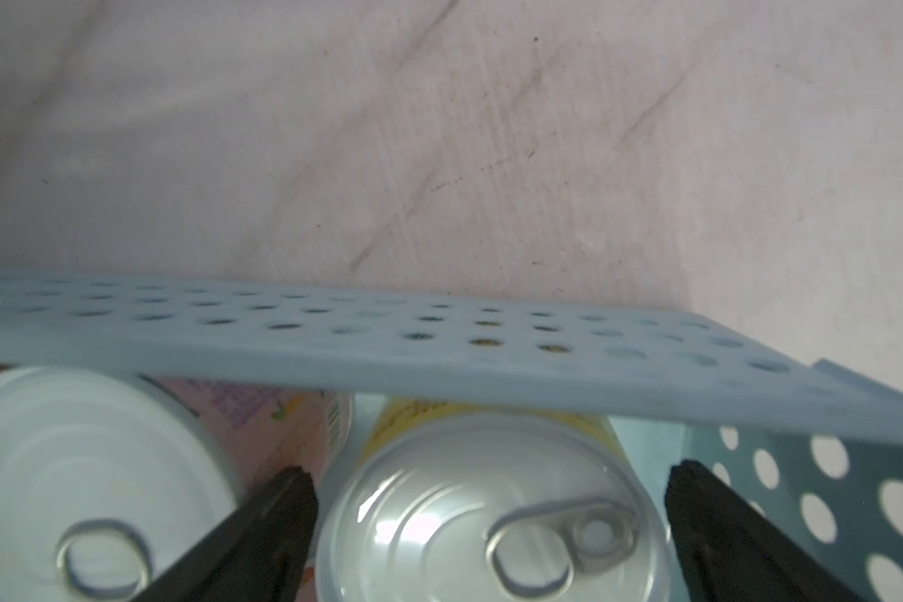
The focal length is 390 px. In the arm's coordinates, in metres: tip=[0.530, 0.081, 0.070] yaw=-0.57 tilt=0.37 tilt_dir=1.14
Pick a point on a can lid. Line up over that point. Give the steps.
Can lid: pixel (466, 529)
Spot straight below the gripper: (489, 485)
Gap right in the image ≈ -0.004 m
Gap up in the image ≈ -0.001 m
Image right, in the arm's axes = (cos(yaw), sin(yaw)) = (cos(-0.57), sin(-0.57)) = (0.842, -0.540)
Image up, in the arm's axes = (-sin(yaw), cos(yaw)) = (0.540, 0.842)
Move = gap right * image right + gap up * image up = -0.004 * (0.842, -0.540) + (-0.001) * (0.540, 0.842) = (-0.004, 0.001) m
Target = tip + move = (0.530, 0.081) + (-0.004, 0.001) = (0.526, 0.082) m
Length of the move = sqrt((-0.004)^2 + 0.001^2) = 0.004 m
Lined up before moving (within 0.02 m)? 0.004 < 0.02, so yes
